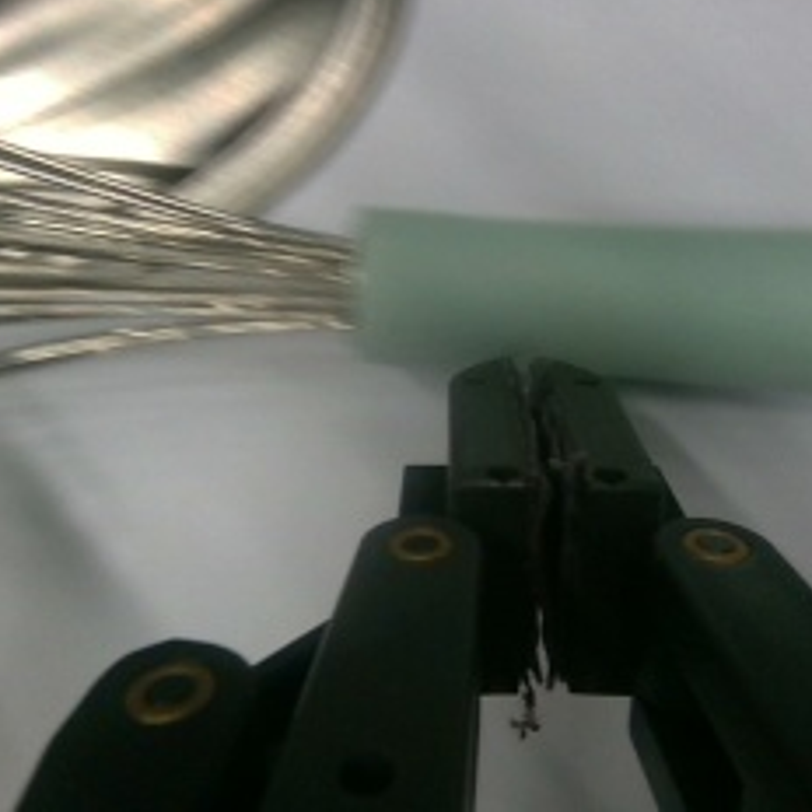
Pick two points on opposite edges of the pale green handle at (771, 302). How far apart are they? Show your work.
Physical size ≈ 2.4 cm
Opposite edges: (768, 385), (775, 231)
Size in the image = √((775 - 768)² + (385 - 231)²) = 154 px
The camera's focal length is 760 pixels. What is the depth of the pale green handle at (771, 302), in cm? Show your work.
Depth = focal length · physical size / size in the image = 760 · 2.4 / 154 = 11.8 cm
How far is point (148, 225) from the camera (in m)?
0.13
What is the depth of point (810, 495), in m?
0.12
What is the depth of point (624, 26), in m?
0.14
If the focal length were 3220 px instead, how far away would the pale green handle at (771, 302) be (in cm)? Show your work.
Depth = focal length · physical size / size in the image = 3220 · 2.4 / 154 = 50.2 cm
